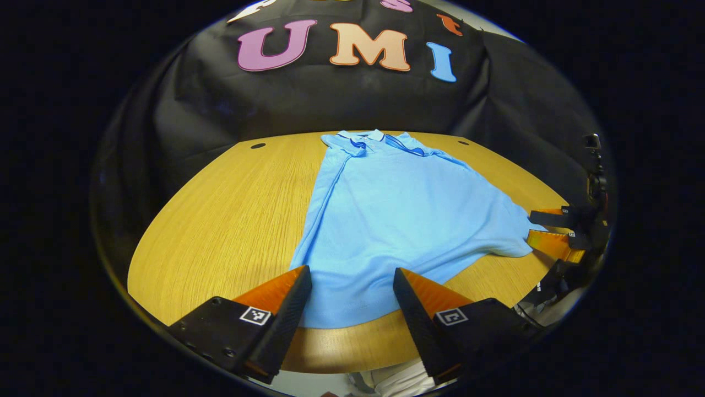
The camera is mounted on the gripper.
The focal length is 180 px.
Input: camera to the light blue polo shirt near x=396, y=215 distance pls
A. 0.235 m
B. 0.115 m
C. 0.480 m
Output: A
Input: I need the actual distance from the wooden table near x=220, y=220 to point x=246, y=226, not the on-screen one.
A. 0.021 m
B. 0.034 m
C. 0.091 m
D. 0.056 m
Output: D
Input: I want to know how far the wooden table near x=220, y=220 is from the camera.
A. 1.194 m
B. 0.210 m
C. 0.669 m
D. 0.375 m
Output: B
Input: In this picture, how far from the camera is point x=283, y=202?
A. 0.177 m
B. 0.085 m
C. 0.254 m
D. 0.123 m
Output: C
